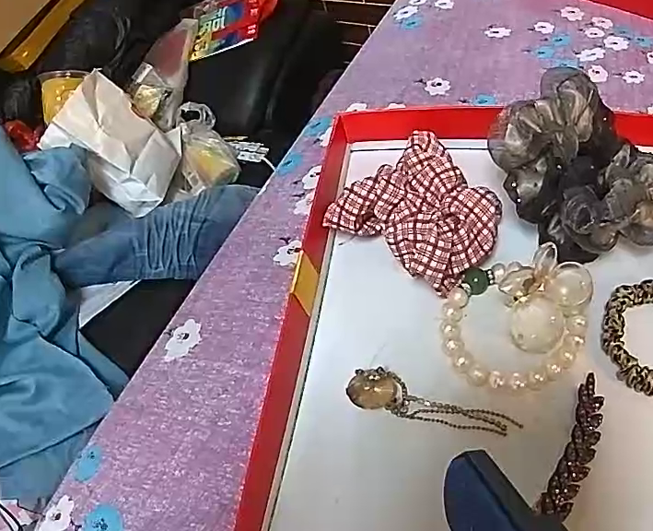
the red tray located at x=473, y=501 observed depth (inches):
4
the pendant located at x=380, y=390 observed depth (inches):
9
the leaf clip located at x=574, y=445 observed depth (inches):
8
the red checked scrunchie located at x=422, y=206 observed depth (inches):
11
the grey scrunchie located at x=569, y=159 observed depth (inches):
10
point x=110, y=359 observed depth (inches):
29
